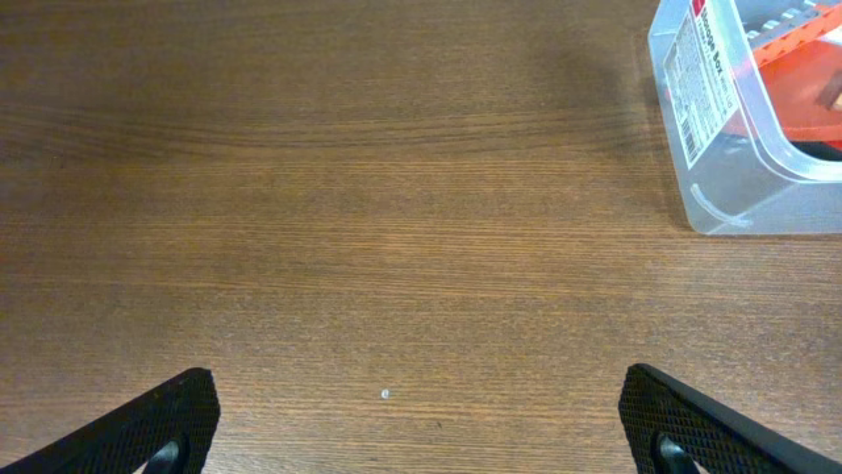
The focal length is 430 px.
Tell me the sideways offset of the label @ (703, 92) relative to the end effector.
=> The lateral shift required before the jaws line up with the label @ (703, 92) is 0.147 meters to the right.
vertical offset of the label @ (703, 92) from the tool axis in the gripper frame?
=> The gripper's vertical error to the label @ (703, 92), expressed in its own frame, is 0.043 meters up.
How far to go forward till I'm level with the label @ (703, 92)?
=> Along the tool axis, the label @ (703, 92) sits beyond the tool tip by 0.161 meters.
